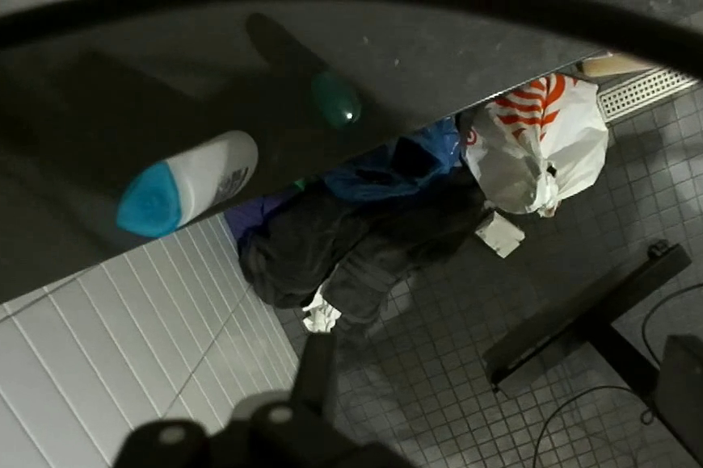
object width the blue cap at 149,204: 1.4 in
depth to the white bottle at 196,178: 15.6 in
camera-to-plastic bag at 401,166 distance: 51.1 in
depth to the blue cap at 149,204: 14.2 in
